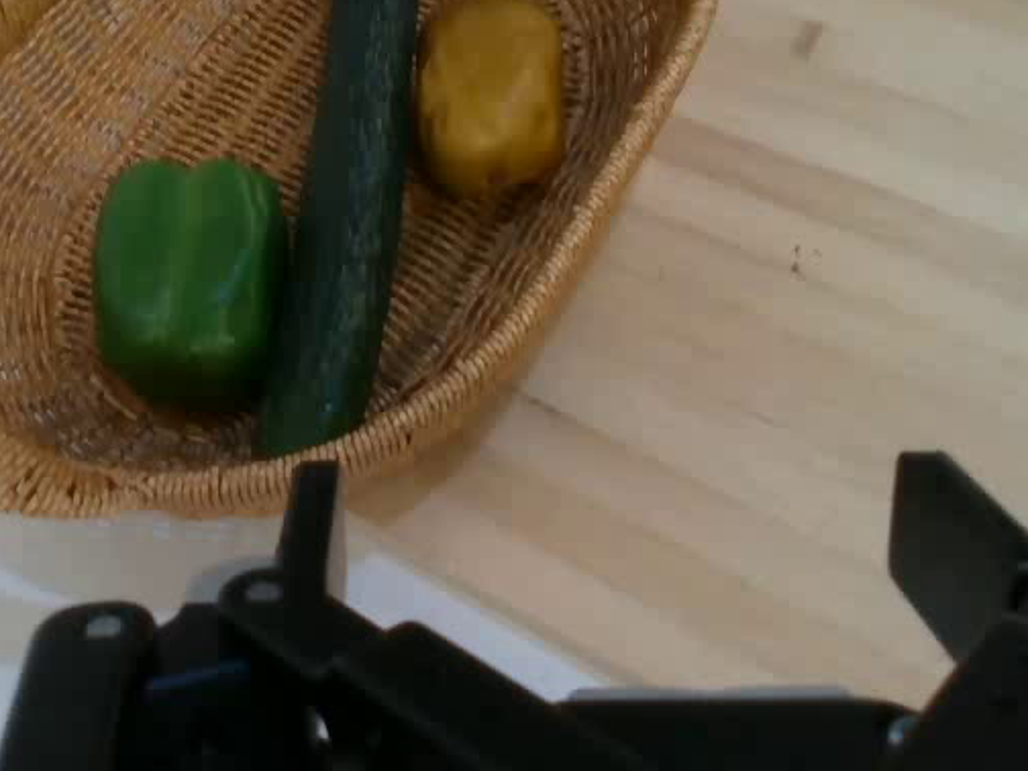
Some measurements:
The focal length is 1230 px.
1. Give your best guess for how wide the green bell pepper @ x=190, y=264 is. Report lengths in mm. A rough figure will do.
65 mm
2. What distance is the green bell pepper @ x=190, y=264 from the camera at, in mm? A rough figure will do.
426 mm
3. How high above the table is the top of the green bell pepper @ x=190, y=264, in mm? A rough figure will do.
81 mm
